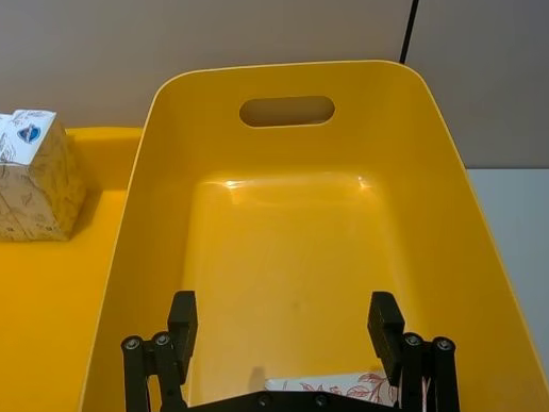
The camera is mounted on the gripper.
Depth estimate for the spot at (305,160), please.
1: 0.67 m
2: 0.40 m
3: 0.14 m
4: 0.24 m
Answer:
2: 0.40 m
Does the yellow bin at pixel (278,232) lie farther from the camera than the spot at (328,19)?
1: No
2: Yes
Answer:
2: Yes
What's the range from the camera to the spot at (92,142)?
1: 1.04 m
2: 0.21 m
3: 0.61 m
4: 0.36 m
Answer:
4: 0.36 m
